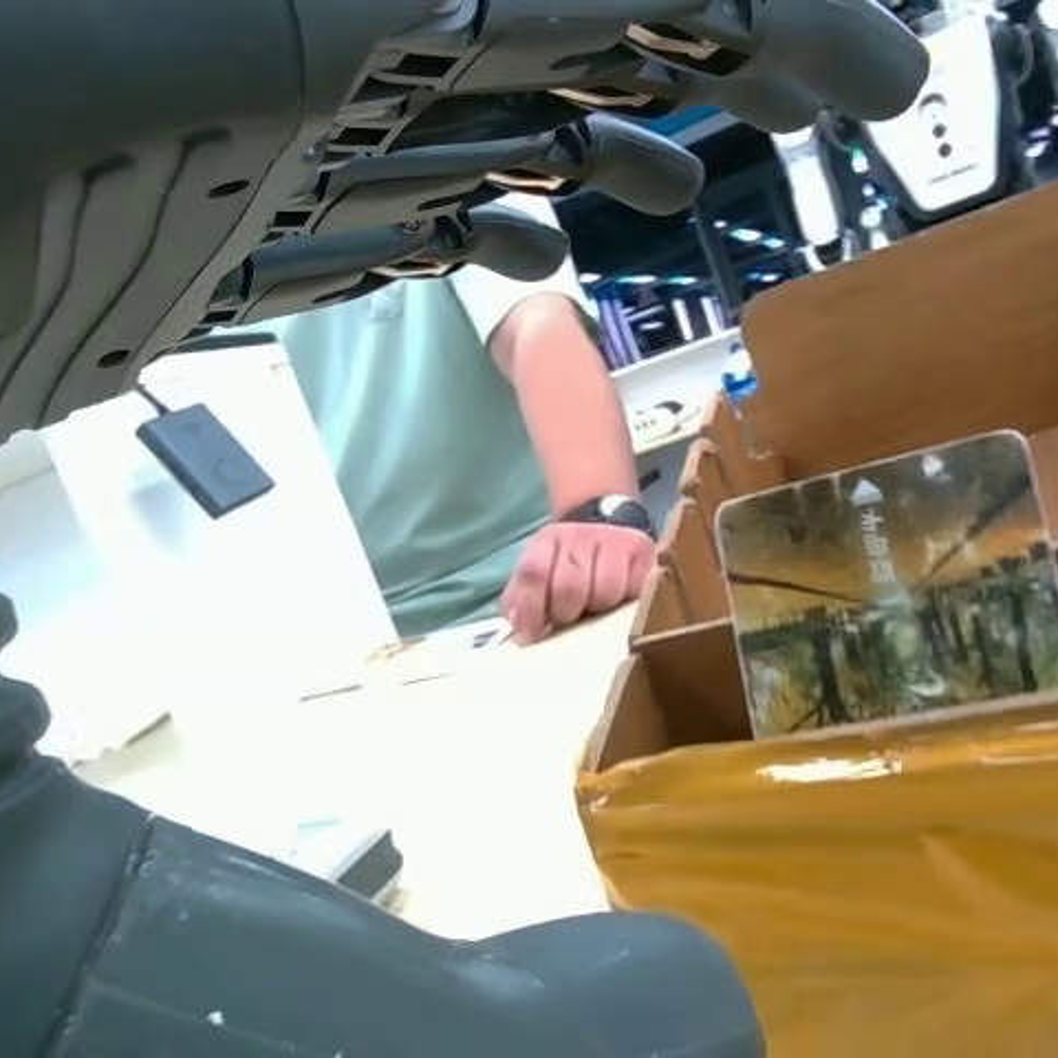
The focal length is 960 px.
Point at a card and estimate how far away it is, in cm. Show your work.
Position in the image: (884, 560)
Edge pixels: (734, 618), (1052, 555)
Apparent size = √((1052 − 734)² + (618 − 555)²) = 324 px
Real size ≈ 5.3 cm
Depth = focal length × real size / apparent size = 960 × 5.3 / 324 = 15.7 cm
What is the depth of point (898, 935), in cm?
14.0
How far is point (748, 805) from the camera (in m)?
0.141
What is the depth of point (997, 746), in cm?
12.6
